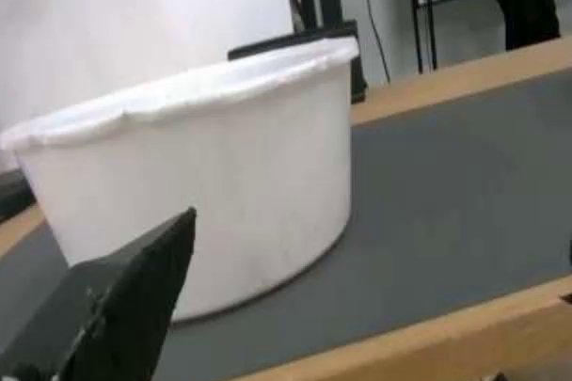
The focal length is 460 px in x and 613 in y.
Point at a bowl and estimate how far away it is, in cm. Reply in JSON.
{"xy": [196, 166], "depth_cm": 22.9}
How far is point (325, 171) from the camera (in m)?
0.28
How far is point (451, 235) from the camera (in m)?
0.29
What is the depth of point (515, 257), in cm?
25.6
